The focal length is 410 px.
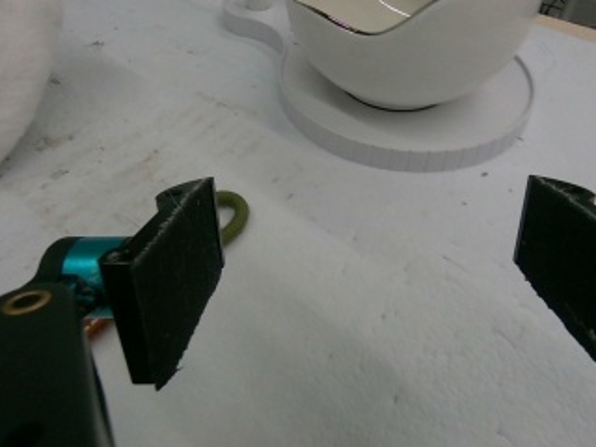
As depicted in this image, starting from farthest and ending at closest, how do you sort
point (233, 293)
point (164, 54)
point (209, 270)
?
1. point (164, 54)
2. point (233, 293)
3. point (209, 270)

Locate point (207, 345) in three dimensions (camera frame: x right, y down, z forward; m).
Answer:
(-0.035, 0.048, 0.165)

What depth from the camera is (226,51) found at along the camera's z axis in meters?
0.31

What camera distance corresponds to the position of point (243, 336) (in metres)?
0.17

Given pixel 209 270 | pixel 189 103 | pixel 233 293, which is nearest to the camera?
pixel 209 270

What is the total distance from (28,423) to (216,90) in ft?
0.84

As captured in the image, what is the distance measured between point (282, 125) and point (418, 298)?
137 millimetres

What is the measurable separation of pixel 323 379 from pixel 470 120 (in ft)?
0.55

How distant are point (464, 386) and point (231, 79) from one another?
240mm

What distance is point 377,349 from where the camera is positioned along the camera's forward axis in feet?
0.52

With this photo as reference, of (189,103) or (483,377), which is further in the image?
(189,103)

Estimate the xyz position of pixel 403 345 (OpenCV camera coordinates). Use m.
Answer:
(0.042, 0.049, 0.159)

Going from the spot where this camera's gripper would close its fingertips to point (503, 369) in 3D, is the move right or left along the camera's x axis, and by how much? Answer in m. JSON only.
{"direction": "right", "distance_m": 0.060}

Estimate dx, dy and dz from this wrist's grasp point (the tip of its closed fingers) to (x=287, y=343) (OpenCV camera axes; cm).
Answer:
(-2.3, 4.2, 5.2)

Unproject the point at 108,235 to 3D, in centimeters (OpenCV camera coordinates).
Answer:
(-9.0, 0.6, 20.4)

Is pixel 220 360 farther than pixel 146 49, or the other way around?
pixel 146 49

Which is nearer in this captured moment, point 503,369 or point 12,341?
point 12,341

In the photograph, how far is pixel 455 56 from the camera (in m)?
0.18

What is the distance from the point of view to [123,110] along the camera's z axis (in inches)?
10.56

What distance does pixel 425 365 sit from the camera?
0.15 m

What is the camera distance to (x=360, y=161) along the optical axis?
0.23m

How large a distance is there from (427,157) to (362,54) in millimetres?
65

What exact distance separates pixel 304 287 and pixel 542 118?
0.20 meters

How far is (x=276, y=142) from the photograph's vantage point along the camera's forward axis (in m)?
0.24

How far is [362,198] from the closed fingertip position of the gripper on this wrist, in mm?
102

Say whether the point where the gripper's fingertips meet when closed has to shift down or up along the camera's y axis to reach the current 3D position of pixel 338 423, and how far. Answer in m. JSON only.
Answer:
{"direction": "down", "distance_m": 0.065}

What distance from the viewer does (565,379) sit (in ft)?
0.48
